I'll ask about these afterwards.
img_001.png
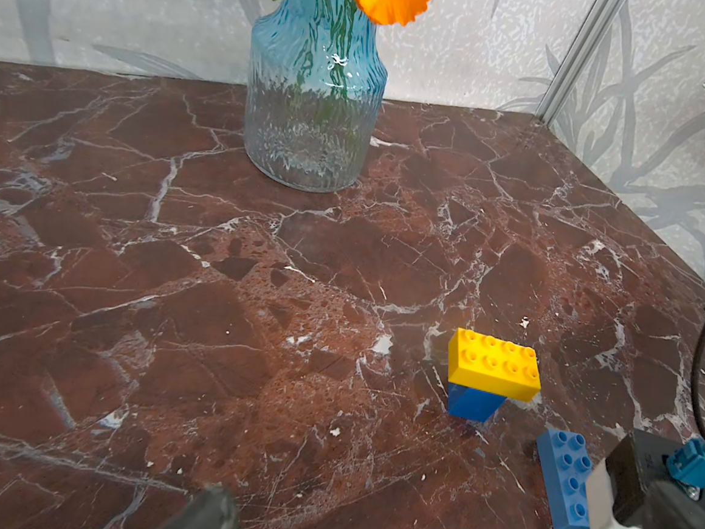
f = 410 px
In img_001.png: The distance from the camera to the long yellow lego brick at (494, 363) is 26.9 cm.
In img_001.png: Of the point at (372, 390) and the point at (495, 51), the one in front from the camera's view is the point at (372, 390).
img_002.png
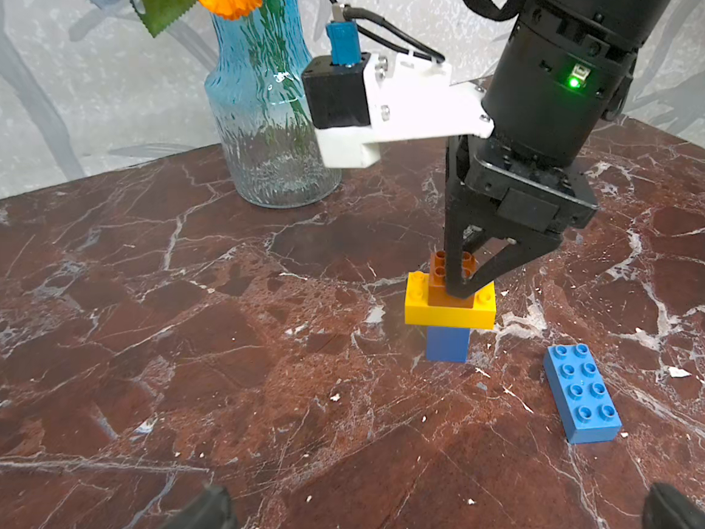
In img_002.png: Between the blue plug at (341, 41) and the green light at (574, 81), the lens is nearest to the green light.
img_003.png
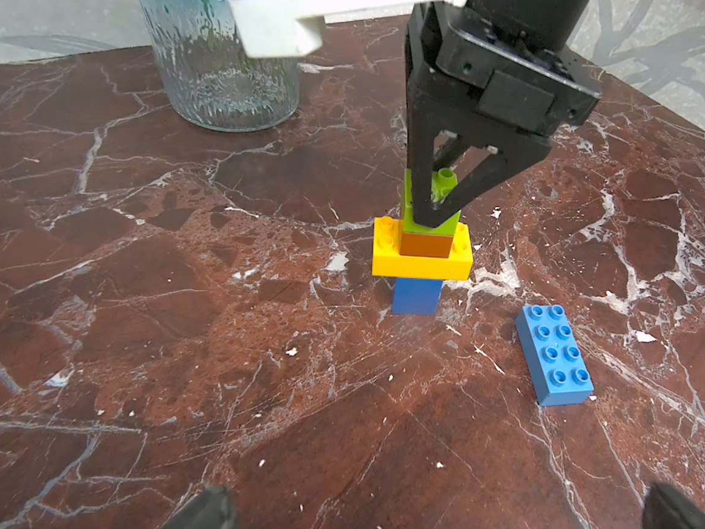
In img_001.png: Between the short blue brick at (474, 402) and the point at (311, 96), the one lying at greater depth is the point at (311, 96).
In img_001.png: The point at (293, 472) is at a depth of 25.8 cm.
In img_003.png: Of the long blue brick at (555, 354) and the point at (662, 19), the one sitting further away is the point at (662, 19).
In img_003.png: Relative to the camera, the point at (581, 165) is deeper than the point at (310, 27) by 25.6 cm.
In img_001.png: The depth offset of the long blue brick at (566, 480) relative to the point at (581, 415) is -6.6 cm.
